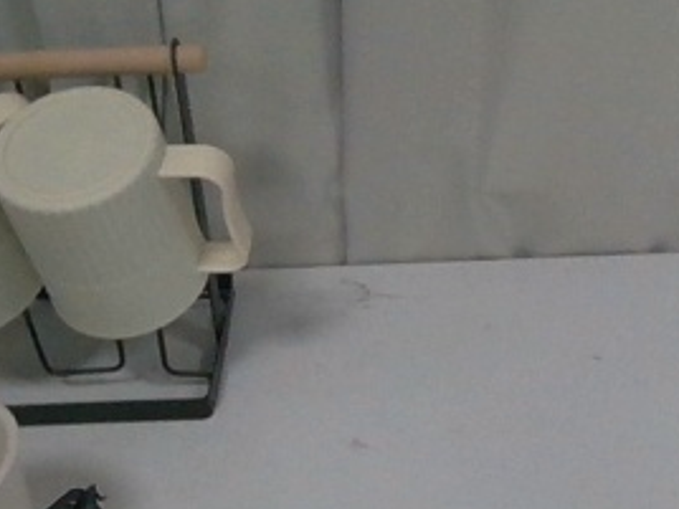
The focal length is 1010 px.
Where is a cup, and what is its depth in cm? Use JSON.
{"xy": [89, 181], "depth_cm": 42.0}
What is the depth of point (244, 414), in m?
0.53
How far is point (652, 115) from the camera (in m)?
0.59
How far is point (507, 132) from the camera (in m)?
0.59
